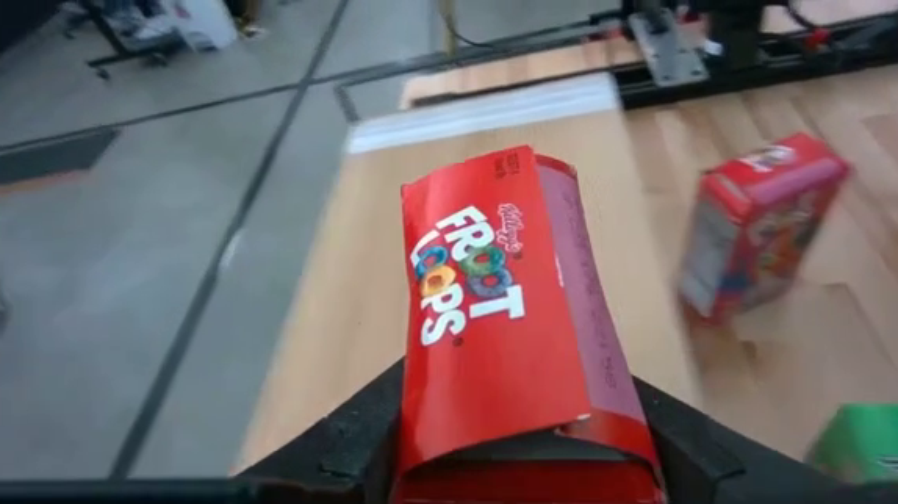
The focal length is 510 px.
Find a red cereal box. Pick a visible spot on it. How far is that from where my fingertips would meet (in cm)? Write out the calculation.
Where the fingertips would meet: at (503, 375), depth ≈ 11.0 cm
Red cereal box: at (767, 193), depth ≈ 28.6 cm
Forward = object depth - fingertip depth = 28.6 - 11.0 = 17.6 cm
Right of the fingertips ≈ 16.7 cm
Down from the fingertips ≈ -7.2 cm
Straight-line distance = √(forward² + right² + down²) = √(17.6² + 16.7² + (-7.2)²) = 25.3 cm
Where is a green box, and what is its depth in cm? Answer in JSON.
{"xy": [884, 440], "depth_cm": 19.1}
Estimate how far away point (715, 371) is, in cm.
35.2
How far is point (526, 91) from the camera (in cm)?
36.9
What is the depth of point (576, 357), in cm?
7.2
